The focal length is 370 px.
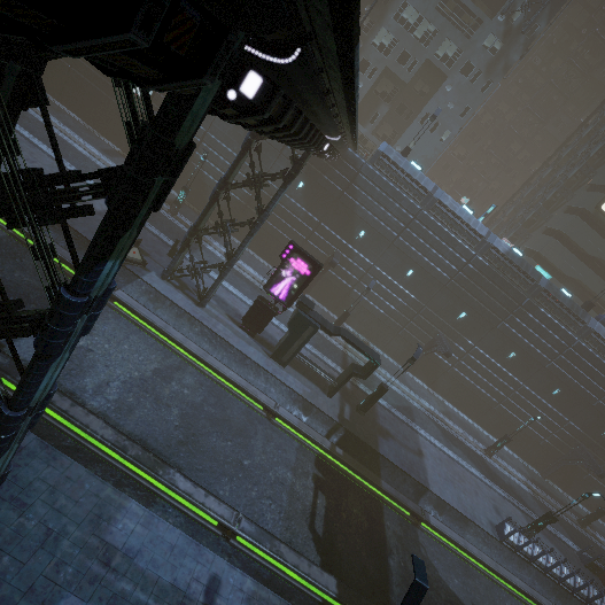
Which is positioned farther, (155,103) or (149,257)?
(155,103)

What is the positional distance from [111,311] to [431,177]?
6129 cm

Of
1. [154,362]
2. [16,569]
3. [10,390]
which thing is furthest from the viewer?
[154,362]

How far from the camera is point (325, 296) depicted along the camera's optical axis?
112 ft

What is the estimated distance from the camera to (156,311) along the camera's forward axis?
19458mm

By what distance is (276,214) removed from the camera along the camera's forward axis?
32.1 metres

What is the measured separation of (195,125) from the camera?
215 inches

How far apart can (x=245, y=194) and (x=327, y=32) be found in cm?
2773

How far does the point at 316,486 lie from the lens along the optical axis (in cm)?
1754

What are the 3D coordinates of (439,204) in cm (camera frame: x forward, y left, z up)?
(3035, -1130, 809)

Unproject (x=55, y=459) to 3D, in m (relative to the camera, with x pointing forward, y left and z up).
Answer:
(10.36, 6.94, -4.42)

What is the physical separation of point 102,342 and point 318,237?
67.0 ft

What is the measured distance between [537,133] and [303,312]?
61.1 meters

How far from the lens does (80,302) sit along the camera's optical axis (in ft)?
19.8

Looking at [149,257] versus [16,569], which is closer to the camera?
[16,569]

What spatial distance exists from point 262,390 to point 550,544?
24.1m

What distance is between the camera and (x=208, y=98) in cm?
522

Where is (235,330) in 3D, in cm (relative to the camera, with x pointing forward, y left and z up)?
(2152, 389, -160)

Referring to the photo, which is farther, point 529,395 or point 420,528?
point 529,395

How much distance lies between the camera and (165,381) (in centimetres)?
1662

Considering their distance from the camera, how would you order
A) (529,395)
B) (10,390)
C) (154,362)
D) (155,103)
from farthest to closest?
1. (529,395)
2. (155,103)
3. (154,362)
4. (10,390)

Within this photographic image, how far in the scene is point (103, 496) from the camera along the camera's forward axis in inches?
410

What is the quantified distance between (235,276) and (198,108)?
22326 mm
